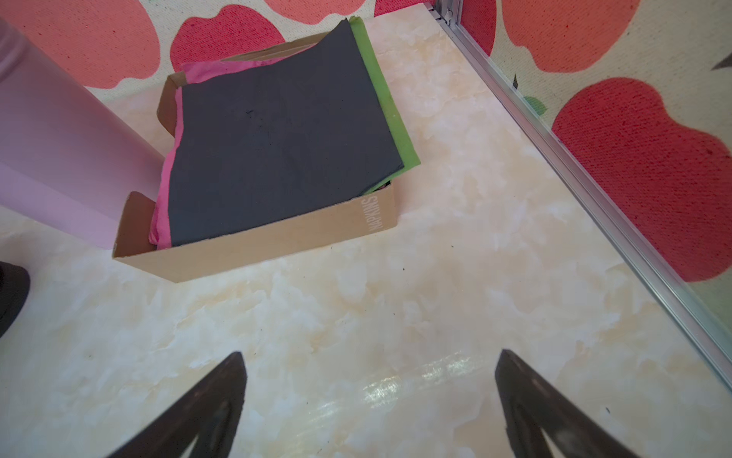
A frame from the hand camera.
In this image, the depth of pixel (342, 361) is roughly 0.187 m.
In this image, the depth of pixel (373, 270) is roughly 0.213 m.
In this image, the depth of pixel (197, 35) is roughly 0.384 m.
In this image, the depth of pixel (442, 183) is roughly 0.239 m.
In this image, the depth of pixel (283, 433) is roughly 0.173 m.
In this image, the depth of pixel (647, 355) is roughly 0.164 m.
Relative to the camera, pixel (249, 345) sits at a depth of 0.200 m.
